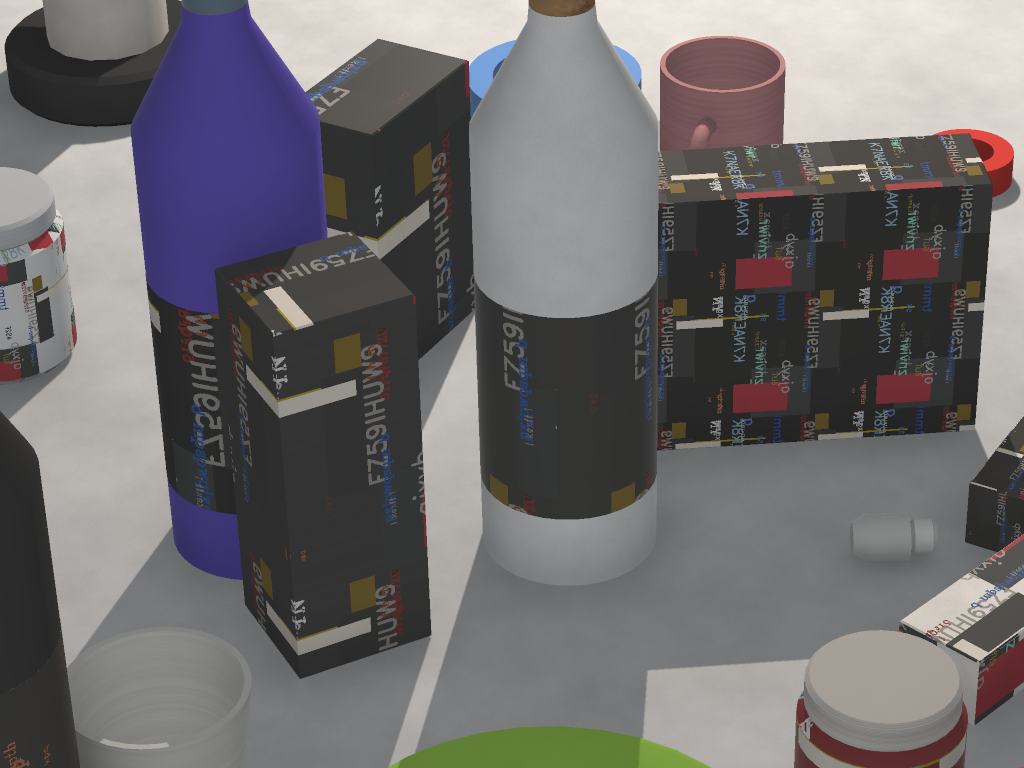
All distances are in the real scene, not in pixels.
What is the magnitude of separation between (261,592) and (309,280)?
0.563 ft

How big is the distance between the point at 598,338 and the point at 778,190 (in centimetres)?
15.7

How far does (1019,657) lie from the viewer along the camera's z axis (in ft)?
4.422

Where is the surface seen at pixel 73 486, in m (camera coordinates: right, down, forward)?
(-0.229, 0.053, 1.521)

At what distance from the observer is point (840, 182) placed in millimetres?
1470

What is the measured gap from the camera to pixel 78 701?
1251mm

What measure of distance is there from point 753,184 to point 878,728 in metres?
0.382

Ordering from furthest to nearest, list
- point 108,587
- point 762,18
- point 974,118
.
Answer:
point 762,18, point 974,118, point 108,587

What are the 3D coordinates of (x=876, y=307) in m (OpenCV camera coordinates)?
(0.187, -0.039, 1.498)

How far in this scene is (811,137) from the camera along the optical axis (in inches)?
71.83

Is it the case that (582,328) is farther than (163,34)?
No

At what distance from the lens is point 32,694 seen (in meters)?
1.144

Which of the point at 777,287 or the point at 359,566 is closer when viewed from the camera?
the point at 359,566

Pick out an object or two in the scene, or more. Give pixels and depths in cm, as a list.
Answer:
- box (326, 450): 132.2 cm
- bottle (566, 303): 135.1 cm

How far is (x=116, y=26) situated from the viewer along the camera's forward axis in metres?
1.849

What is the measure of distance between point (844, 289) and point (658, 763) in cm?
30.9

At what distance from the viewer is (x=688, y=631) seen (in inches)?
55.37

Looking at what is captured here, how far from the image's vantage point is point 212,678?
126.9 cm
